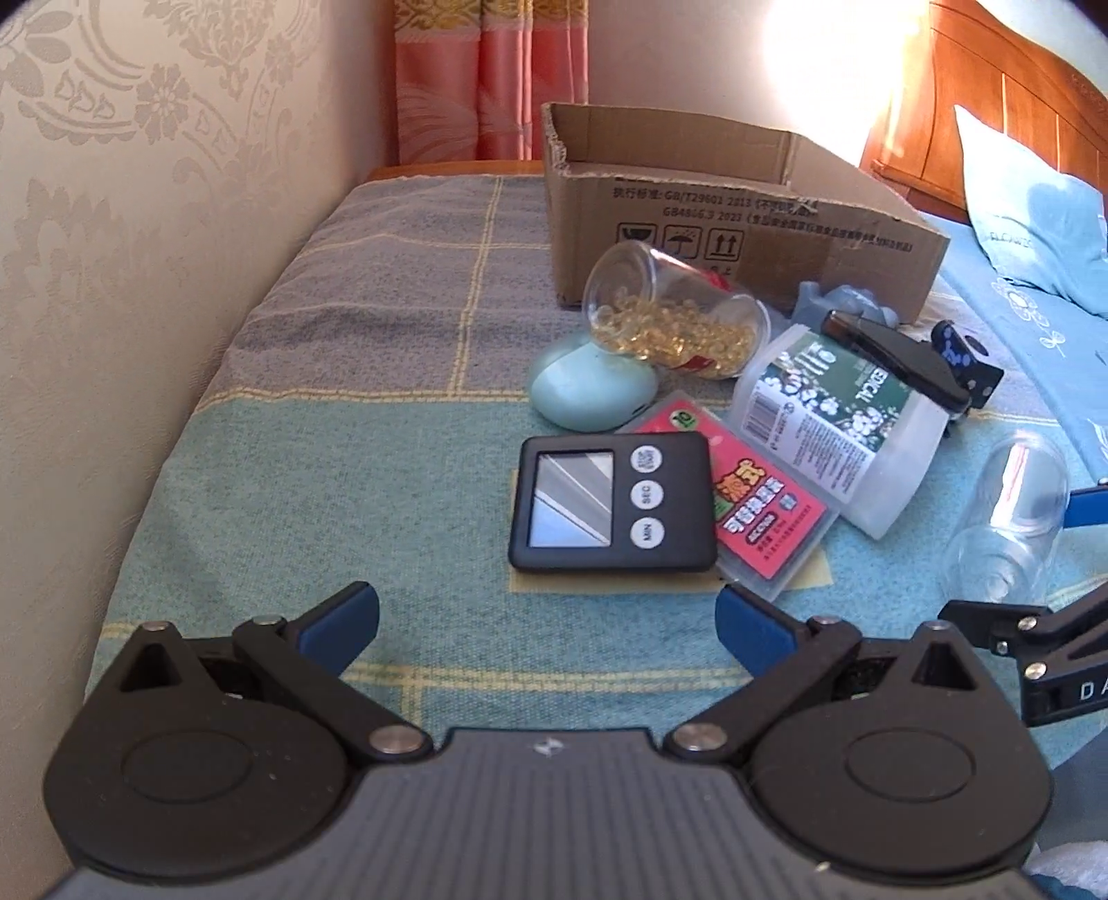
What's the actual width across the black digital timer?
0.07 m
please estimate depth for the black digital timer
0.17 m
